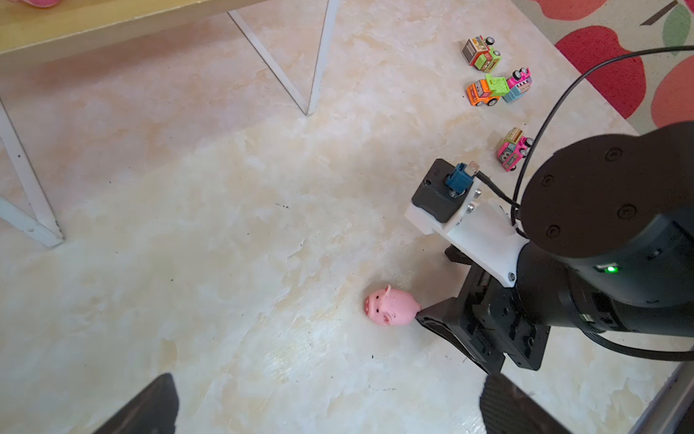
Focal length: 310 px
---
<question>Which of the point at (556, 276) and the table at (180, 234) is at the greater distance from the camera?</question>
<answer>the table at (180, 234)</answer>
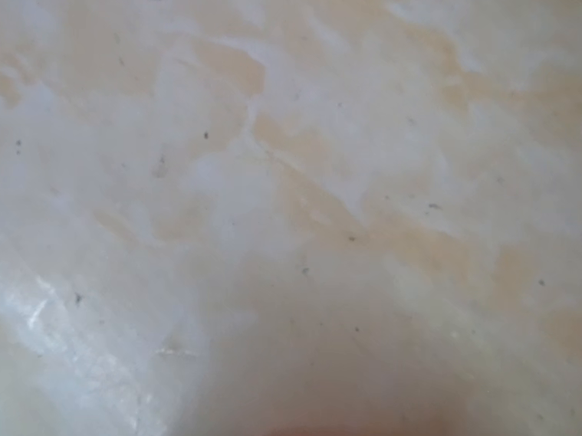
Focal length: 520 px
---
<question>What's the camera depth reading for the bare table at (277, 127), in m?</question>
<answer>approx. 0.100 m</answer>
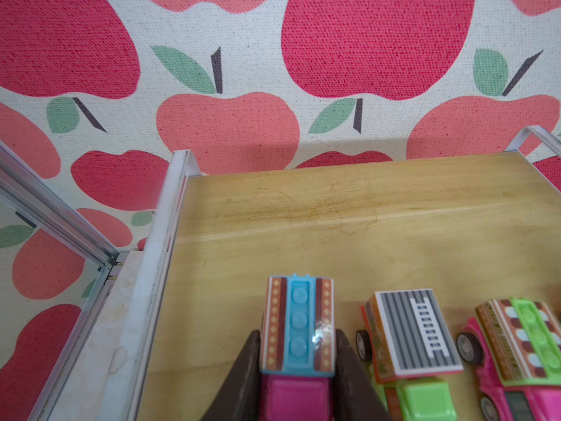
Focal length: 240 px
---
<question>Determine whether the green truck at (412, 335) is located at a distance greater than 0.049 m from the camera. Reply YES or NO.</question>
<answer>YES</answer>
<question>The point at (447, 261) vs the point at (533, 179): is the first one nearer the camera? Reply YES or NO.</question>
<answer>YES</answer>
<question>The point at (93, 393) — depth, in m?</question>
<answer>approx. 0.402 m</answer>
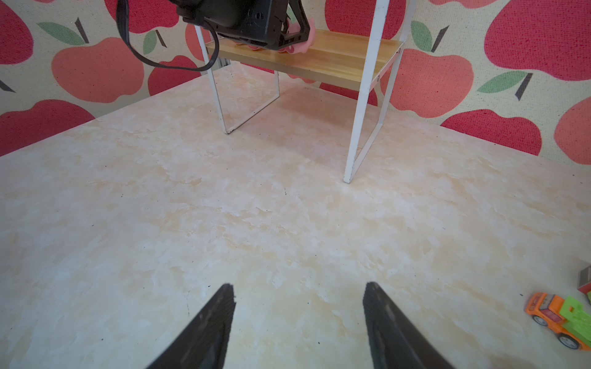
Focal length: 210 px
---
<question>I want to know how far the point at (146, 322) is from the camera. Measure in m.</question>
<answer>approx. 0.226 m</answer>
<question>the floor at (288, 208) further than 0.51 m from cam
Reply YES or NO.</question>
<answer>NO</answer>
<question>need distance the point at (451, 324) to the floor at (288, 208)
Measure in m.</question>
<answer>approx. 0.234 m</answer>
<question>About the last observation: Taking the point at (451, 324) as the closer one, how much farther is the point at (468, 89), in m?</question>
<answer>approx. 0.214 m</answer>
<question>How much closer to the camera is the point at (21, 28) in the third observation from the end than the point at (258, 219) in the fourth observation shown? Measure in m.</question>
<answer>0.209 m</answer>
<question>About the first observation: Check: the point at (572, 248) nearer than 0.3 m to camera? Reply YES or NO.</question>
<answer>YES</answer>
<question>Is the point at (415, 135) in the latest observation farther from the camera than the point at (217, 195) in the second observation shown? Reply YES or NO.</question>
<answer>YES</answer>
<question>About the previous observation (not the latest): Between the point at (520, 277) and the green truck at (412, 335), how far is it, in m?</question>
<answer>approx. 0.105 m</answer>
